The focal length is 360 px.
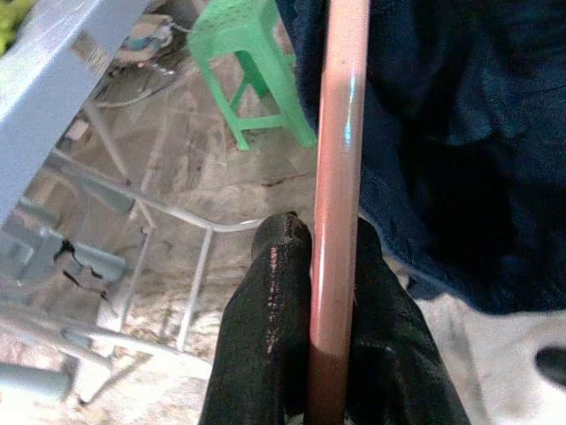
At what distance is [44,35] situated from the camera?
40.8 centimetres

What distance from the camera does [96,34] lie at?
393 mm

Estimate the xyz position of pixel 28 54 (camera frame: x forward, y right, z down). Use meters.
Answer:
(0.391, -0.282, -0.170)

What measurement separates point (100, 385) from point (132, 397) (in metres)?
0.109

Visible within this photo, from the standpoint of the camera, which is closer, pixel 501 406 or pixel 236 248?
pixel 501 406

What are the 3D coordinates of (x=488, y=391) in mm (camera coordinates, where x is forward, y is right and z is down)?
(657, 370, 332)

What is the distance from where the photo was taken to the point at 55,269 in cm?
72.5

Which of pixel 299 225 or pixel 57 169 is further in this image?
pixel 57 169

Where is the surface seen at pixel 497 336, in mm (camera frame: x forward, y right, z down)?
(699, 411, 244)

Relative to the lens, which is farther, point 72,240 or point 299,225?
point 72,240

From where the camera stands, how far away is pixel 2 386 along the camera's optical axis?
2.880ft

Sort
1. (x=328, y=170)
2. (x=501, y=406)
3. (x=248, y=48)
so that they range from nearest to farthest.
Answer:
(x=328, y=170) → (x=501, y=406) → (x=248, y=48)

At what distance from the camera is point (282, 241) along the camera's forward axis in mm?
75

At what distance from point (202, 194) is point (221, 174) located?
0.093m

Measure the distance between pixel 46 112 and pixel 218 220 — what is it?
0.818m

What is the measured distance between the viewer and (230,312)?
0.066m

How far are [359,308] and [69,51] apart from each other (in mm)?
413

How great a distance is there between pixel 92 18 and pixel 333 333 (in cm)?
45.5

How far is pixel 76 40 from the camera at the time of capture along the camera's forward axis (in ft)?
1.202

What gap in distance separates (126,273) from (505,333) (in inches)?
42.16

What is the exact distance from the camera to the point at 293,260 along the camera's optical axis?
0.071m

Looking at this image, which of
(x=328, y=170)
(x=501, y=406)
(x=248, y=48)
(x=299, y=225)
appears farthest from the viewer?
(x=248, y=48)

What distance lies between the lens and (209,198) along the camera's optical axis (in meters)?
1.214
